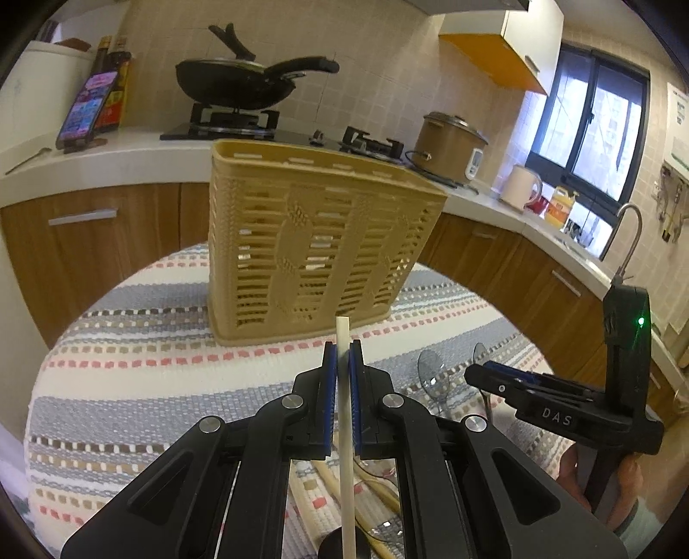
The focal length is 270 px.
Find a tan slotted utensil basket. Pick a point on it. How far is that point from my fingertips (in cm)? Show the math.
Where the fingertips would meet: pixel (343, 354), depth ≈ 13.1 cm
Tan slotted utensil basket: pixel (315, 244), depth ≈ 16.9 cm
Ahead = object depth − fingertip depth = 16.9 − 13.1 = 3.8 cm
Right of the fingertips ≈ -1.8 cm
Down from the fingertips ≈ -6.1 cm
Straight-line distance = √(ahead² + right² + down²) = √(3.8² + (-1.8)² + (-6.1)²) = 7.4 cm
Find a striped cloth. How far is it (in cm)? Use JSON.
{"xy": [151, 387], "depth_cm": 14.1}
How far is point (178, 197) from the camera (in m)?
0.317
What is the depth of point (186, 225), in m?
0.353
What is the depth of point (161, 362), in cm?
16.0
